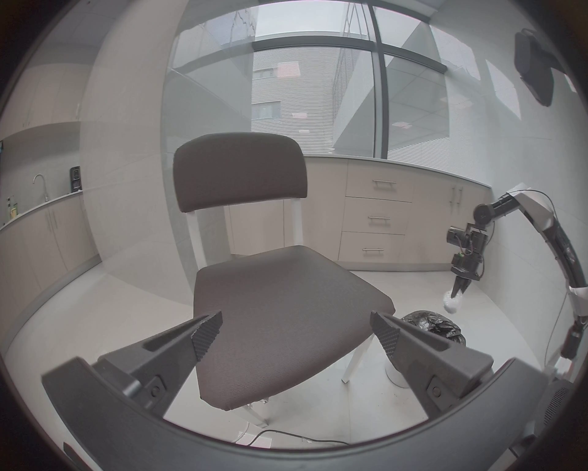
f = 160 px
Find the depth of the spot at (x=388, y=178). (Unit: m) 0.831 m.
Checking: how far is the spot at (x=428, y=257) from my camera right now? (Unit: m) 0.982 m.
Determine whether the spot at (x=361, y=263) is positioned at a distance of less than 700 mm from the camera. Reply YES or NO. NO.
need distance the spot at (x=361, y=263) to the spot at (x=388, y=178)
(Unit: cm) 63.1 cm.
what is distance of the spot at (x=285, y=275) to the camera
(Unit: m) 0.377 m.
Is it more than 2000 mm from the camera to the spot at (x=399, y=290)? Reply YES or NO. NO.
